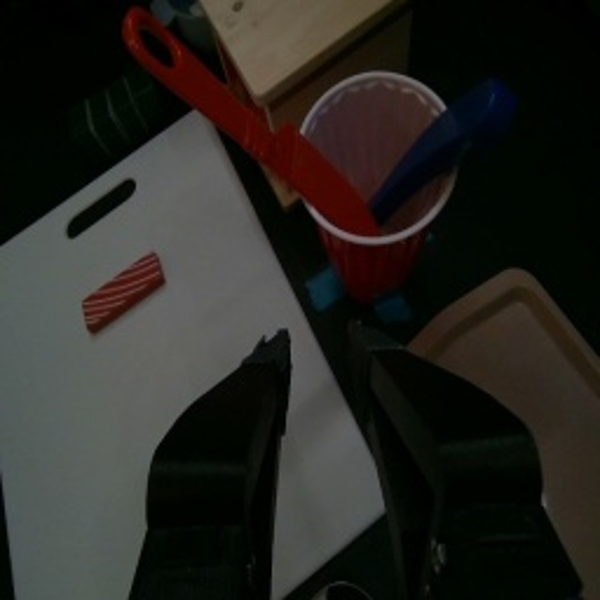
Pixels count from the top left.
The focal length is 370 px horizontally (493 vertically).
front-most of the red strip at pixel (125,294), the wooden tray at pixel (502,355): wooden tray
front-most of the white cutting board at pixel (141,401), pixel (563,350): pixel (563,350)
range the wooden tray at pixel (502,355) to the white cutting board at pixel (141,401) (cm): 30
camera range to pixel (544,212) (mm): 315
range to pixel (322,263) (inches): 13
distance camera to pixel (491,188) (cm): 33
